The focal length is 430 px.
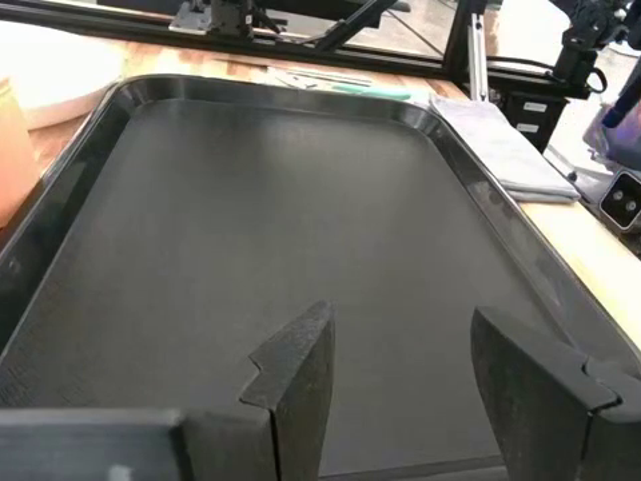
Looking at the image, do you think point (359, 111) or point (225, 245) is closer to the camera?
point (225, 245)

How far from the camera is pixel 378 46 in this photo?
25.37 inches

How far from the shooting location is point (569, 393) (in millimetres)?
60

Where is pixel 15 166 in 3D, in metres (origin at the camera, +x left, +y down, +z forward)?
(0.180, -0.044, 0.274)

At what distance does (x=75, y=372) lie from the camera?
0.199 m

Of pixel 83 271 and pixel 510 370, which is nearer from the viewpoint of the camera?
pixel 510 370

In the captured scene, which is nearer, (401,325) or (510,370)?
(510,370)

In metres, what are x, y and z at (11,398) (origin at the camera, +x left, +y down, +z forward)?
(0.126, 0.065, 0.188)

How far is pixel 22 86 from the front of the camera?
15.06 inches

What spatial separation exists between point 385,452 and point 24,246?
210mm

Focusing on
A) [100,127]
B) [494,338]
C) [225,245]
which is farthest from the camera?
[100,127]

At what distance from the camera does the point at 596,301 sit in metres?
0.246

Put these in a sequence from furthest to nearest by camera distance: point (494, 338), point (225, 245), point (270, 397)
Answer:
point (225, 245)
point (494, 338)
point (270, 397)

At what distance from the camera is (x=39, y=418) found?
37 mm

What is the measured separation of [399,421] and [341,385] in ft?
0.106

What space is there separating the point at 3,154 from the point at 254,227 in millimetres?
145

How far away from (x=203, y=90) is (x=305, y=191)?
181 mm

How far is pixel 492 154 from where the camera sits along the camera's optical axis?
1.342ft

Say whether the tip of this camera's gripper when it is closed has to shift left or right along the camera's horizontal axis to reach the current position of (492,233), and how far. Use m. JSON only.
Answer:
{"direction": "right", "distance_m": 0.108}

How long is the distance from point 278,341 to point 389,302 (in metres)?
0.176

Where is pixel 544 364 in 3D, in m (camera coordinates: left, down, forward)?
(-0.037, 0.021, 0.068)

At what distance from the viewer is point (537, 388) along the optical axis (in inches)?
2.72

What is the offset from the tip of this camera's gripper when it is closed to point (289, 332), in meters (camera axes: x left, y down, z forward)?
(0.027, -0.002, -0.021)

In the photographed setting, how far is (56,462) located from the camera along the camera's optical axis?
0.038 meters

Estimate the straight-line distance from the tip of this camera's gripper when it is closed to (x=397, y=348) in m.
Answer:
0.127

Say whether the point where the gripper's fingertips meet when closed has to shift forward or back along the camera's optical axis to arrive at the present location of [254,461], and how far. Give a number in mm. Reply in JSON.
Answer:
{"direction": "back", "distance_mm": 59}

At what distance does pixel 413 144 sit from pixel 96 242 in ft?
0.894
